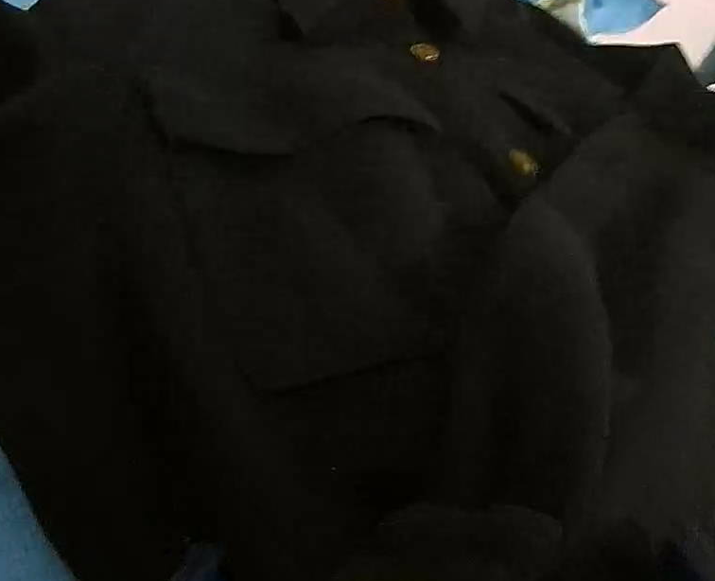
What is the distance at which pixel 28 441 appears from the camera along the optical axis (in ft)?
0.40

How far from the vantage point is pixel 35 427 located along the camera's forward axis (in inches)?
4.84

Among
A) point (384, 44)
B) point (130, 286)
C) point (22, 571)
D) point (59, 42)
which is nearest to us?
point (22, 571)

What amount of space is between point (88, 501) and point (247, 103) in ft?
0.46

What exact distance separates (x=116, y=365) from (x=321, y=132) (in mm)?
106

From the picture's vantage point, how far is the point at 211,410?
0.12 m

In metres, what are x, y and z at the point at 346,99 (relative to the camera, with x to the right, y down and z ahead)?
(-0.006, -0.073, 0.213)

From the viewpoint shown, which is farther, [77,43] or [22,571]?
[77,43]

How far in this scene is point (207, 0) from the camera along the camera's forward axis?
0.24 m

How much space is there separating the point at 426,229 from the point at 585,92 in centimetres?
19.3

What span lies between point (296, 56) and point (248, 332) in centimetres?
14.5

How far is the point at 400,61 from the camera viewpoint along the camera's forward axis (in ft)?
0.87

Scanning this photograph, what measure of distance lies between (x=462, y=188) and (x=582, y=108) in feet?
0.43

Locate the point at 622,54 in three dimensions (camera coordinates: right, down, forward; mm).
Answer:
(174, -169, 347)

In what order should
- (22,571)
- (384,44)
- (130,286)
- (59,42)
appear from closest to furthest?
(22,571) < (130,286) < (59,42) < (384,44)

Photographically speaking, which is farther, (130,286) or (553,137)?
(553,137)

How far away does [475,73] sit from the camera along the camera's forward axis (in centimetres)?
28.0

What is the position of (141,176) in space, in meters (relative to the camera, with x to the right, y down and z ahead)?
(-0.062, -0.033, 0.156)

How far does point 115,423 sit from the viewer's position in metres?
0.13

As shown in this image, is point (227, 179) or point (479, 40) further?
point (479, 40)

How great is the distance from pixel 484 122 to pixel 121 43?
158mm

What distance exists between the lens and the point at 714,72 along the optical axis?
731 millimetres

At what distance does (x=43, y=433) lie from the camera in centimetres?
12.3
